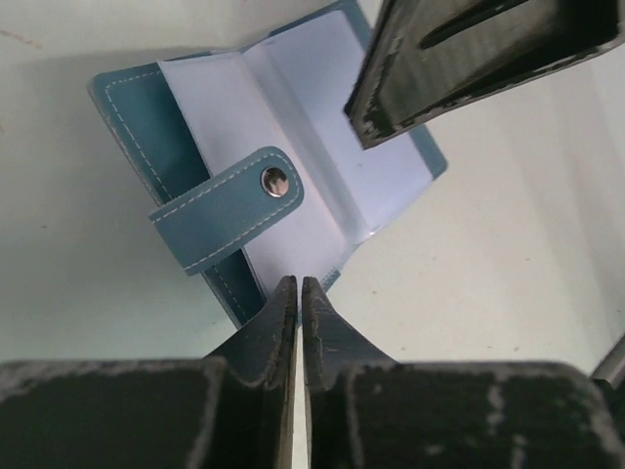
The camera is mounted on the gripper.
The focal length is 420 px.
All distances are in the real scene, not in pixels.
Please give distance of pixel 201,408 from pixel 423,349.
Answer: 205 mm
Could you work out the distance between pixel 185,18 and pixel 312,36?
Answer: 56 mm
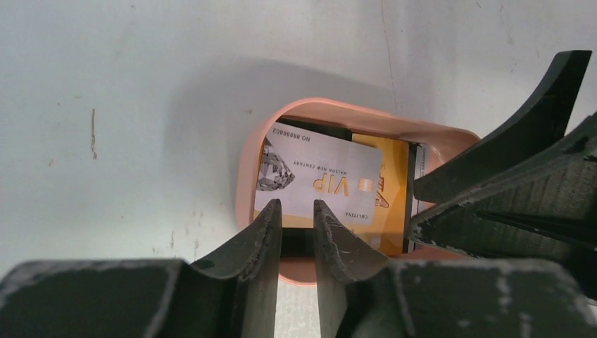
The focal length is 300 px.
Please give distance of pixel 124,84 from pixel 545,165.
Answer: 204 mm
Could you work out the distance between pixel 213,192 and pixel 33,255?
Answer: 89 mm
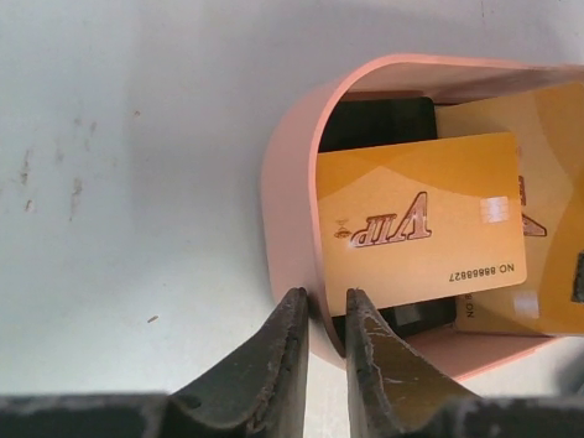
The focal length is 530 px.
Please give distance of pixel 121,140 from pixel 384,335.
Answer: 100 mm
Could you work out the distance between pixel 474,170 and pixel 131,57?
Answer: 118 mm
